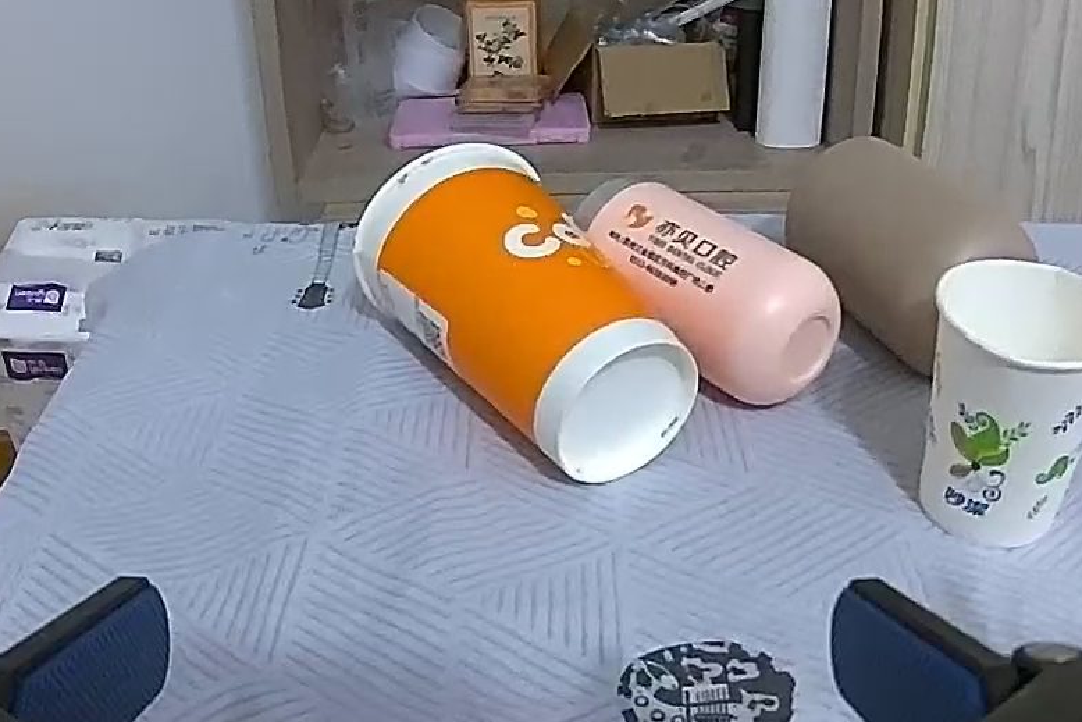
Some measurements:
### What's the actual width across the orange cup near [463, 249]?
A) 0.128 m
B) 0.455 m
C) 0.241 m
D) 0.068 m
D)

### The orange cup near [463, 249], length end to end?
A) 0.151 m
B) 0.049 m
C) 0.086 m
A)

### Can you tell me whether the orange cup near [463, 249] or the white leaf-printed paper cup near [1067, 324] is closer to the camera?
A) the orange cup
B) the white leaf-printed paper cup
B)

